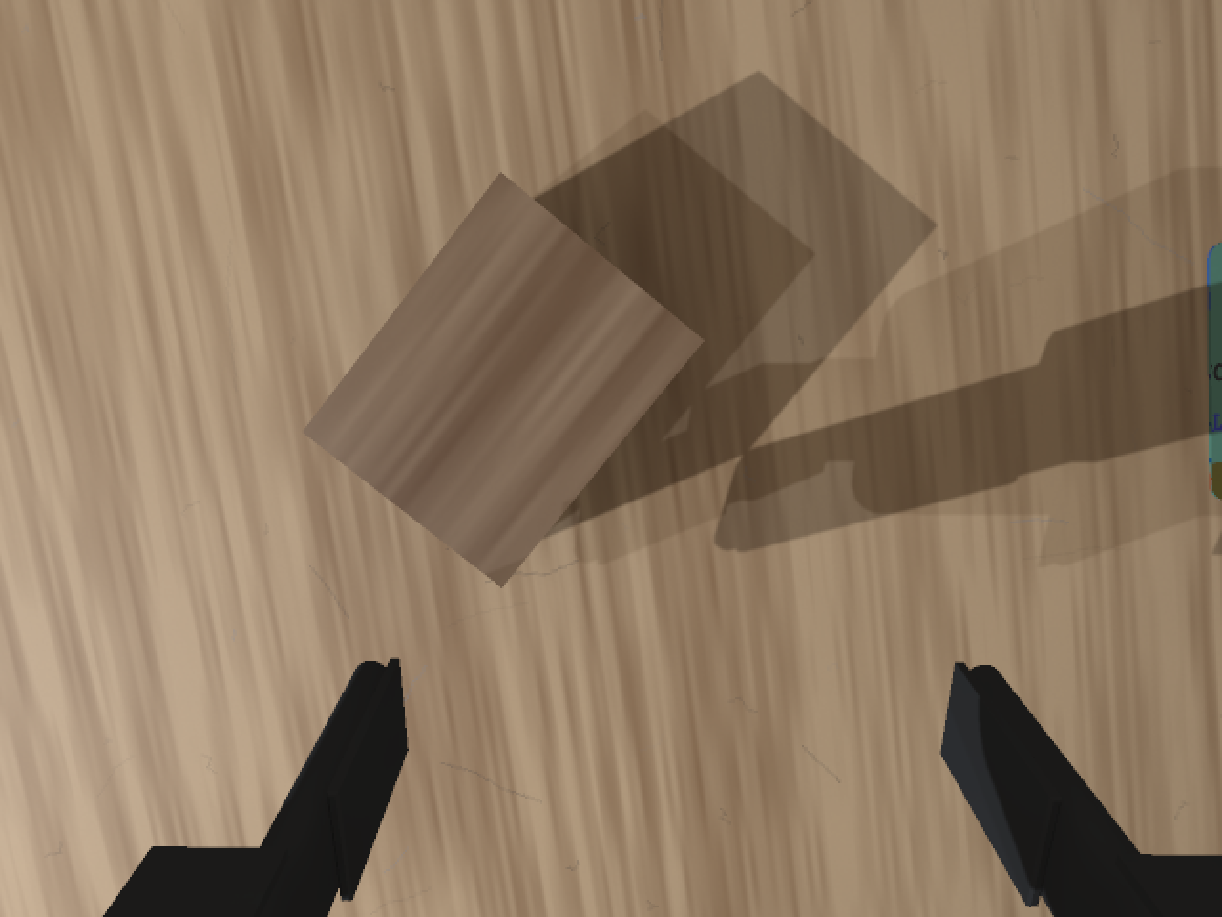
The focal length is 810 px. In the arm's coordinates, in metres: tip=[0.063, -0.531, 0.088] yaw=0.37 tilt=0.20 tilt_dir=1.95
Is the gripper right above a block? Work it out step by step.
Block: pixel (503, 381)
Where the gripper would land: (661, 624)
Gap right in the picture ~ -0.029 m
Gap up in the picture ~ 0.054 m
Picture right, in the arm's axes = (cos(yaw), sin(yaw)) = (cos(0.37), sin(0.37)) = (0.932, 0.362)
Picture up, in the arm's axes = (-sin(yaw), cos(yaw)) = (-0.362, 0.932)
Move = gap right * picture right + gap up * picture up = -0.029 * (0.932, 0.362) + 0.054 * (-0.362, 0.932) = (-0.047, 0.040) m
Goal = tip + move = (0.063, -0.531) + (-0.047, 0.040) = (0.016, -0.491) m
Distance to move = sqrt((-0.047)**2 + 0.040**2) = 0.062 m
Lined up (within 0.02 m)? 0.062 >= 0.02, so no
